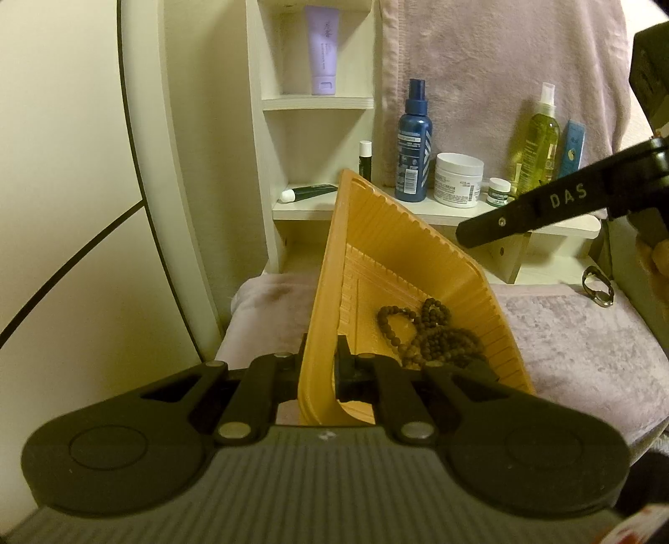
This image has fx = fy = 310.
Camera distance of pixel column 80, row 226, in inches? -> 11.1 inches or so.
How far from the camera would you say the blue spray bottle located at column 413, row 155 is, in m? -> It's 0.343 meters away.
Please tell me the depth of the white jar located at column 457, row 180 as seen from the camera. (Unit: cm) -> Around 34.4 centimeters.
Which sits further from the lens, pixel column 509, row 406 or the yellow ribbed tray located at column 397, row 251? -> My answer is the yellow ribbed tray located at column 397, row 251.
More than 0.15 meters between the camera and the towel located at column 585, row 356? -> yes
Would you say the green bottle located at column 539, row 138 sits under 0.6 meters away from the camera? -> yes
